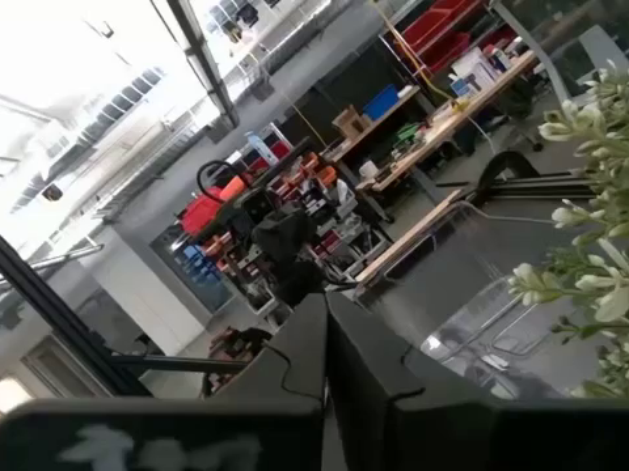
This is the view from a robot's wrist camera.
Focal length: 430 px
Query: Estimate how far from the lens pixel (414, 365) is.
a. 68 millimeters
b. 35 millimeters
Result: a
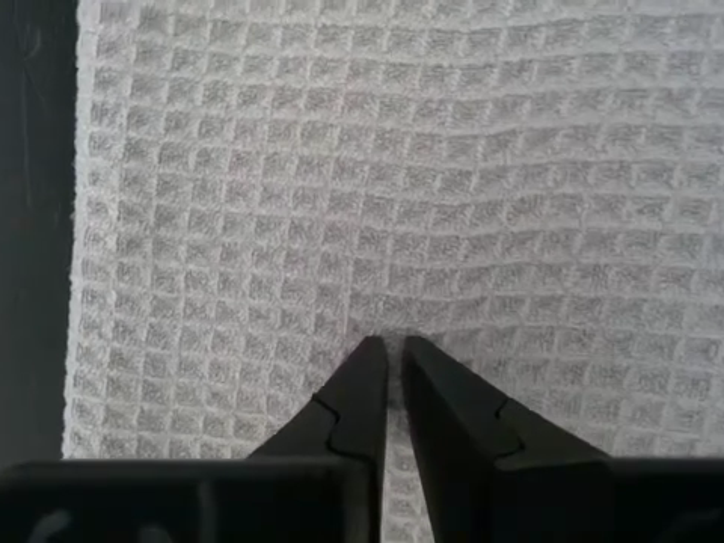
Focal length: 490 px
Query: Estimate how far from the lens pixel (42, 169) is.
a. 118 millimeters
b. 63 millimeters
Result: a
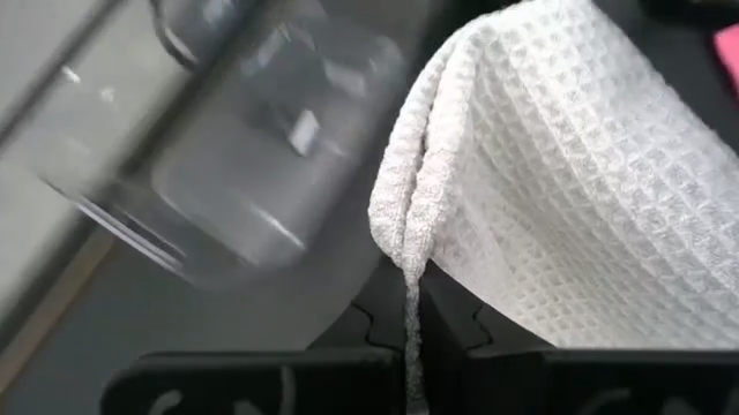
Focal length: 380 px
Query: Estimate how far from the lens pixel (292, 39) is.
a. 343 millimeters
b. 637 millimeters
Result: a
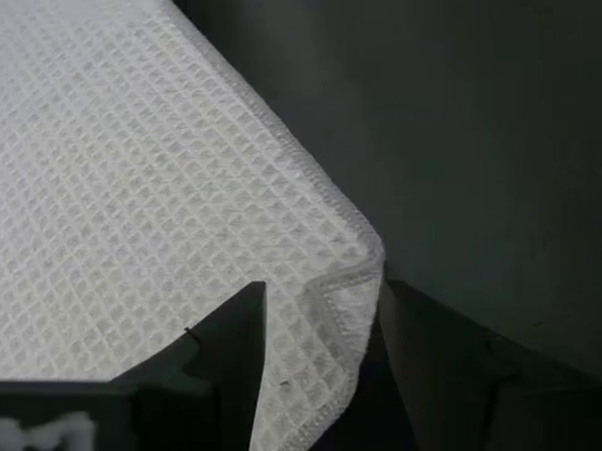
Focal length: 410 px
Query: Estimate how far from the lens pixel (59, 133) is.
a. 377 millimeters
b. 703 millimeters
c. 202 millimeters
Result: c
